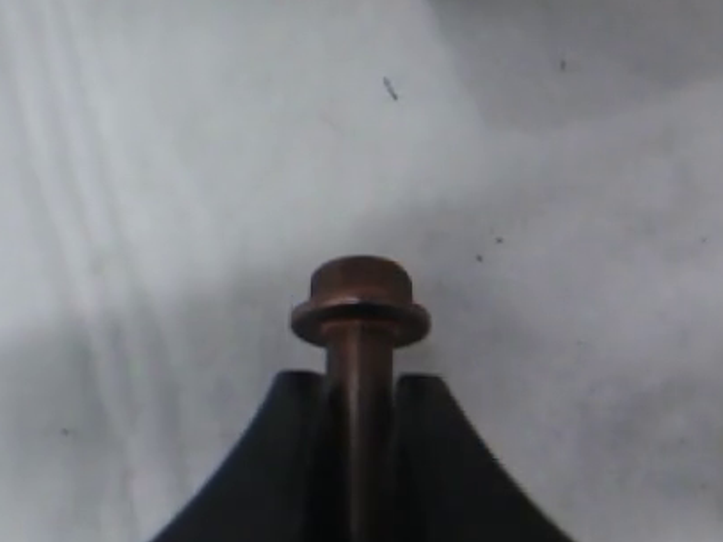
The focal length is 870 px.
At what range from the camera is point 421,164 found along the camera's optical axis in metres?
0.14

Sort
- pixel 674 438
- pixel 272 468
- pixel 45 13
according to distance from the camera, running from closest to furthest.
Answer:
1. pixel 272 468
2. pixel 45 13
3. pixel 674 438

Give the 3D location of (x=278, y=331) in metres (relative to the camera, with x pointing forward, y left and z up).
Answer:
(0.143, 0.014, -0.010)

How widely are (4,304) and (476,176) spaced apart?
7.8 centimetres

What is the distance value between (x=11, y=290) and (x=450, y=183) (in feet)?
0.23

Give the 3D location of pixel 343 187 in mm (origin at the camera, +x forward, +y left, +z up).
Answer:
(141, 3, 14)

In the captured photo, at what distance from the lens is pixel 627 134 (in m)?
0.14

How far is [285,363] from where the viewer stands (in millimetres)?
144

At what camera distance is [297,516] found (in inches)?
3.26

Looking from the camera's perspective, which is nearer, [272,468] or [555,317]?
[272,468]

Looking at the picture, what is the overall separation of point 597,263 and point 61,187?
0.289 feet

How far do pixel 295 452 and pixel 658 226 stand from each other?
8.3cm

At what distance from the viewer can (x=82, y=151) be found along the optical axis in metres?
0.14

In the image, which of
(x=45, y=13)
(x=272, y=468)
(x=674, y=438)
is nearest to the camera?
(x=272, y=468)

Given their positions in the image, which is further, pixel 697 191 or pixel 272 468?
pixel 697 191

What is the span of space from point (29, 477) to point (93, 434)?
0.01m

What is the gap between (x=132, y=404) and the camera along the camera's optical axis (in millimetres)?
142

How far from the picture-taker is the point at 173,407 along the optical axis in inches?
5.63

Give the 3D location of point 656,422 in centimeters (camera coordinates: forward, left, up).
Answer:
(15.3, -5.0, -2.5)

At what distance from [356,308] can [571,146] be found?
0.196ft

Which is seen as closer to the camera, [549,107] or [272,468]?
[272,468]

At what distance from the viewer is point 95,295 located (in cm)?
13.9

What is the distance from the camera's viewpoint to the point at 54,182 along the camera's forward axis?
0.14 metres
